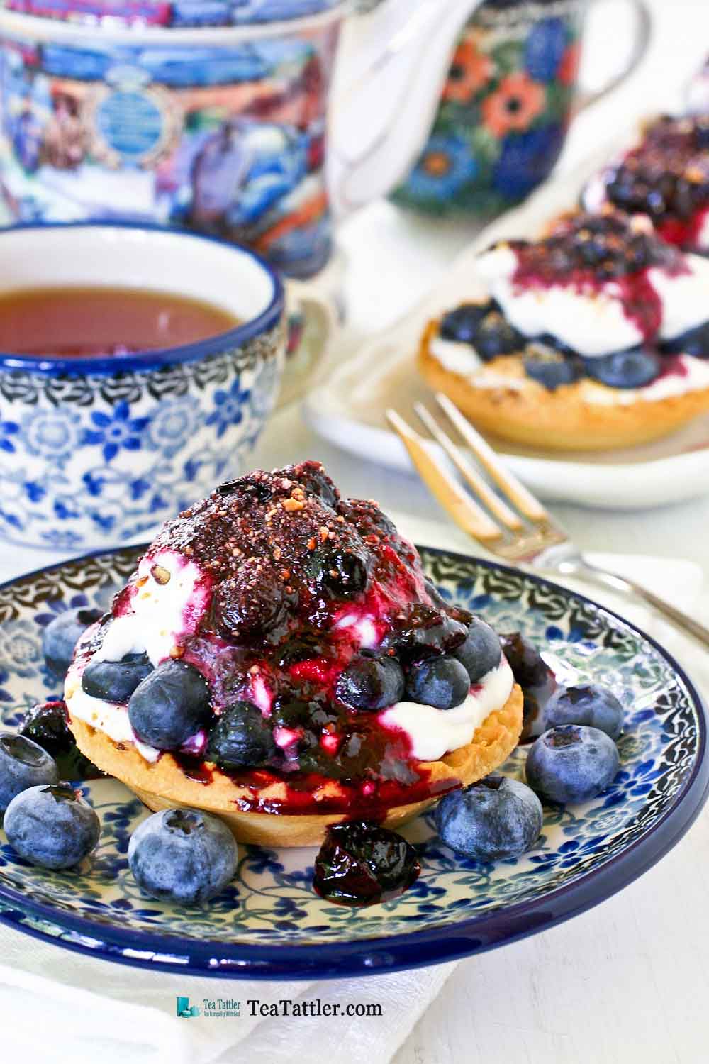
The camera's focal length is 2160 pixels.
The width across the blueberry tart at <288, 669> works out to 7.8 cm.
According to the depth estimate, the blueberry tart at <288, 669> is 37.6 cm from the camera.
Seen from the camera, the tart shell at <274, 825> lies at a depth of 37.2 cm.
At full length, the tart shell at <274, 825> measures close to 7.3 cm.
